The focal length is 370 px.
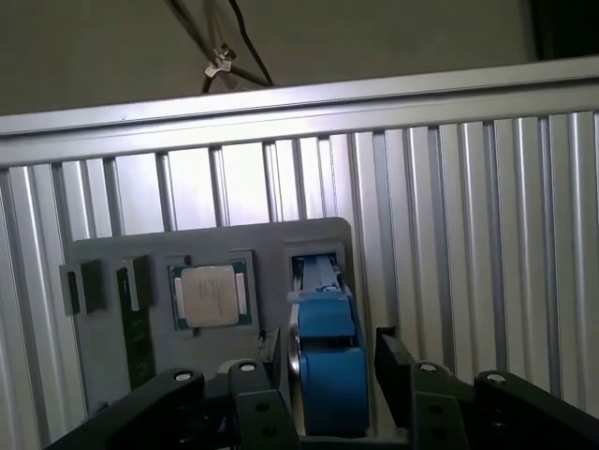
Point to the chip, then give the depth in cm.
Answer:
(210,293), 25.2 cm

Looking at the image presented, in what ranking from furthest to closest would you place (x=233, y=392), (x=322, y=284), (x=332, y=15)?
1. (x=332, y=15)
2. (x=322, y=284)
3. (x=233, y=392)

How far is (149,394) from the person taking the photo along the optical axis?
0.310 ft

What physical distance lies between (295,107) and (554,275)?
227 mm

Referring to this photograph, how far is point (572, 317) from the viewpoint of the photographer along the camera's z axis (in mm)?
272

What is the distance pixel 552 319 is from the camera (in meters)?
0.273

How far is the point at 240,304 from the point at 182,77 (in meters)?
0.898

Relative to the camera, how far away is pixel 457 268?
271 millimetres

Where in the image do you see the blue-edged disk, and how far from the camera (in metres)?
(328,361), 0.118 metres

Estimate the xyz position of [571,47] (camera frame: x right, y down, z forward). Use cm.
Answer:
(64.6, -43.3, 86.9)

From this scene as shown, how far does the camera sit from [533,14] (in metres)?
0.966

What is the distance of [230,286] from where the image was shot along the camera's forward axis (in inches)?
9.90

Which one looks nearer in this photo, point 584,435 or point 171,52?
point 584,435

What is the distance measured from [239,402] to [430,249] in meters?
0.214

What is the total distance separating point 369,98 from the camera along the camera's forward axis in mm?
265

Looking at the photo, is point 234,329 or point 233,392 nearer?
point 233,392

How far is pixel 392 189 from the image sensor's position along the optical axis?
26.9 centimetres

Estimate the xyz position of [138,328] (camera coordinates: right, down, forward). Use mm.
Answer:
(-110, 68, 254)

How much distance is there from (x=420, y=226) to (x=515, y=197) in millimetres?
73
